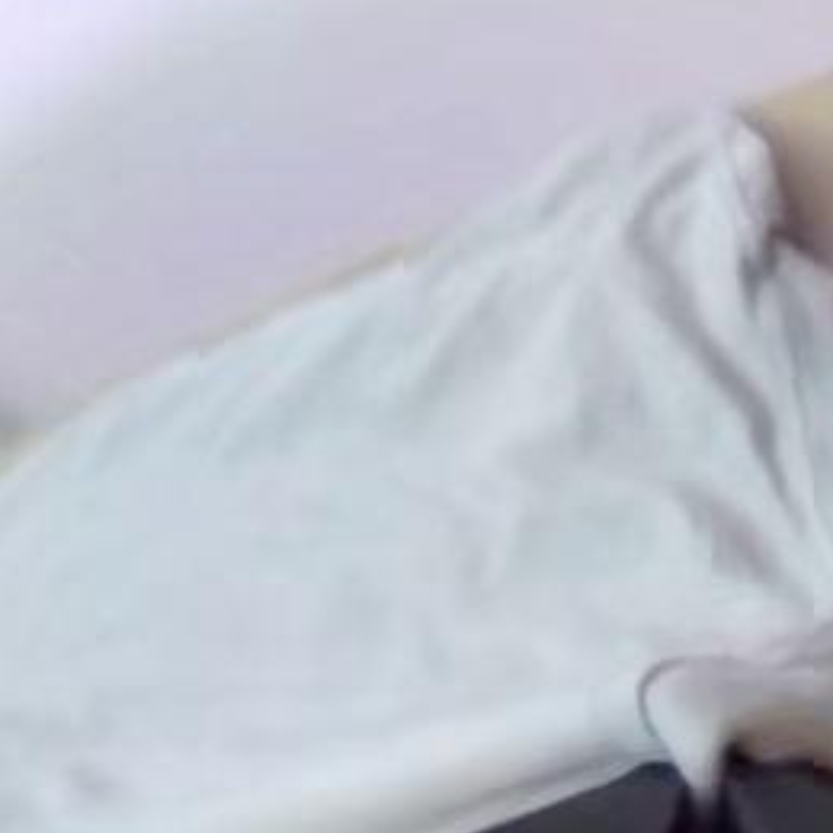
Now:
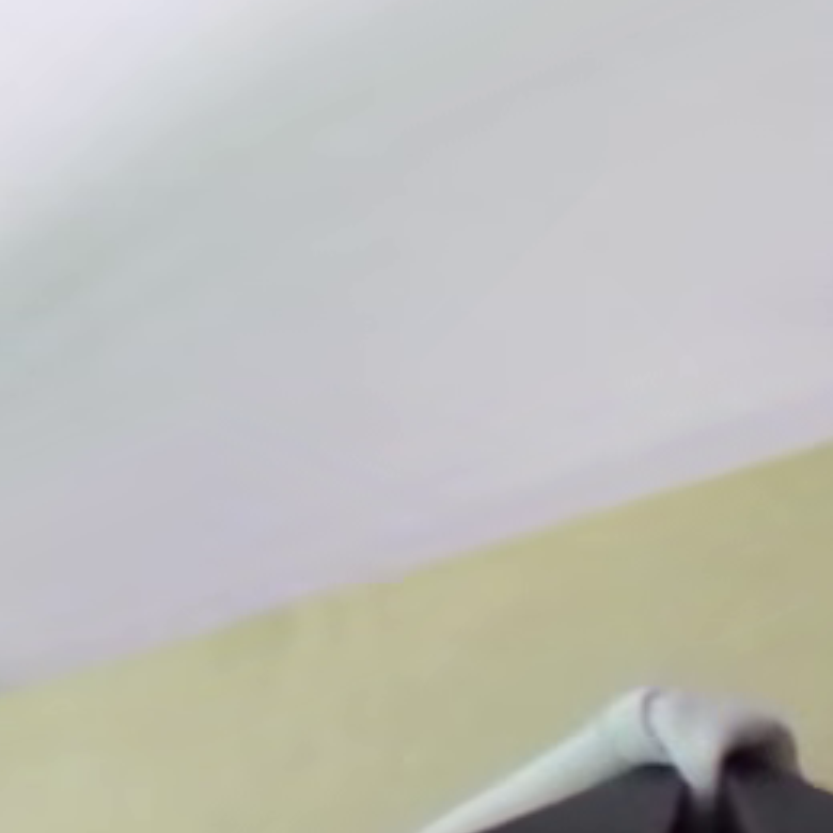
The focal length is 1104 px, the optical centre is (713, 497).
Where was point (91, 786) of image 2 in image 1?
[236, 391]
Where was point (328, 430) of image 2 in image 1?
[401, 149]
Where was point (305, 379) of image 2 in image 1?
[388, 111]
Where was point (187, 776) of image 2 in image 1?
[324, 356]
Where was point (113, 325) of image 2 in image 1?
[243, 81]
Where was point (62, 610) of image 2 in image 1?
[157, 332]
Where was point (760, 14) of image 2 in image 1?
out of view
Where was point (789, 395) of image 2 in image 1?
[725, 107]
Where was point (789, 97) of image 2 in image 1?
out of view
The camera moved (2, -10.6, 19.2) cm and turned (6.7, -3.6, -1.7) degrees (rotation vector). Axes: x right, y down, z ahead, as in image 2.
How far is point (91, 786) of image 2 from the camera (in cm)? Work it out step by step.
Match in image 1: (236, 391)
Lens distortion: too large to triangulate
Estimated depth ≈ 35.1 cm
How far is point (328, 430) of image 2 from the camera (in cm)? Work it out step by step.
Match in image 1: (401, 149)
Lens distortion: too large to triangulate
Estimated depth ≈ 42.8 cm
